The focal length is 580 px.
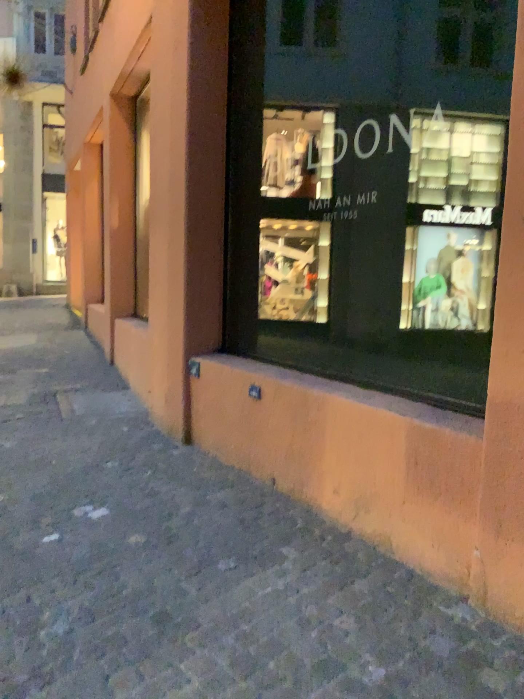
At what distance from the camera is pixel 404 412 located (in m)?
2.58

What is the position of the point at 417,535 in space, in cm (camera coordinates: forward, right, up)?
(248, 67, -83)

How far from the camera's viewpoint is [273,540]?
8.97 ft

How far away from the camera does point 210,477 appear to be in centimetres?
356

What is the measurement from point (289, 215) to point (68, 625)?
2.49 meters

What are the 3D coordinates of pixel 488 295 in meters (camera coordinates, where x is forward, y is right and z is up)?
(2.45, 0.96, 0.20)

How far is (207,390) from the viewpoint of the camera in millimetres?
3924

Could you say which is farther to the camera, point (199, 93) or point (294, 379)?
point (199, 93)

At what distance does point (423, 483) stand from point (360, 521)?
1.57 feet

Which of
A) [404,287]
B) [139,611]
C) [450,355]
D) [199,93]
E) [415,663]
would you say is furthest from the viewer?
[199,93]

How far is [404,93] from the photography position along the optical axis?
281cm

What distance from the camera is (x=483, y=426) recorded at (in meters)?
2.18

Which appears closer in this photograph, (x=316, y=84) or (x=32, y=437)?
(x=316, y=84)

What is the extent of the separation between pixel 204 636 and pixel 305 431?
1254 mm

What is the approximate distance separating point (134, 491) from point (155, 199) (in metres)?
2.22

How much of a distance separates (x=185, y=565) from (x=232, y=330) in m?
1.98

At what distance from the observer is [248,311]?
13.2 feet

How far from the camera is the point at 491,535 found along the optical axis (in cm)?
213

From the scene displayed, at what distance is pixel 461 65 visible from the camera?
2.54 metres

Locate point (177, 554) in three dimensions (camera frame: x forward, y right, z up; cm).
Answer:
(262, -38, -96)

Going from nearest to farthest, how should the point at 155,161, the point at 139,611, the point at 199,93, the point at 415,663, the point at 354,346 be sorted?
1. the point at 415,663
2. the point at 139,611
3. the point at 354,346
4. the point at 199,93
5. the point at 155,161

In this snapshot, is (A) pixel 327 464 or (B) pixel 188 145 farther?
(B) pixel 188 145

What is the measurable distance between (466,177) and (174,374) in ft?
8.17
